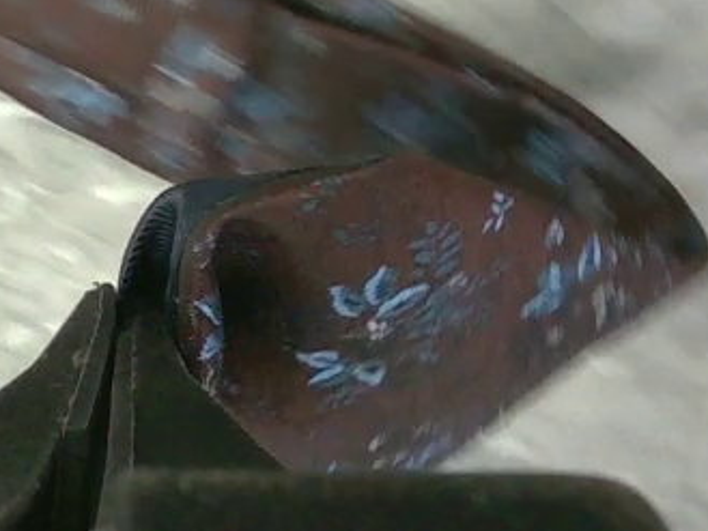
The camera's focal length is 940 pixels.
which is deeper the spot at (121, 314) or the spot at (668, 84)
the spot at (668, 84)

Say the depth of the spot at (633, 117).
8.4 in

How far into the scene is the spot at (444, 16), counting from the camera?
7.8 in

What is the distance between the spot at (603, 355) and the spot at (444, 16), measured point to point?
4.3 in

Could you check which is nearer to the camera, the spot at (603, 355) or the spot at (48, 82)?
the spot at (48, 82)

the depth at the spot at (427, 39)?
7.9 in

